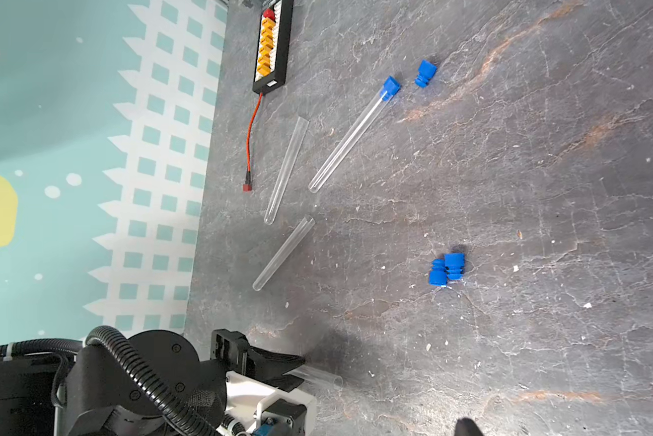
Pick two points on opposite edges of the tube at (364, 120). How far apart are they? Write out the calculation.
Real span ≈ 16.4 cm
Opposite edges: (310, 191), (395, 81)
Span in the image = √((395 - 310)² + (191 - 81)²) = 139 px
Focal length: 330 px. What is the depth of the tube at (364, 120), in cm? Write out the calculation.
Depth = focal length · real span / span in the image = 330 · 16.4 / 139 = 38.9 cm
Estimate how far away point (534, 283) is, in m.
0.252
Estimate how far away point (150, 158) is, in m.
0.687
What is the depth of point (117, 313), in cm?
67.3
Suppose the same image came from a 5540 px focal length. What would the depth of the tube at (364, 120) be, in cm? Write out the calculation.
Depth = focal length · real span / span in the image = 5540 · 16.4 / 139 = 653.6 cm
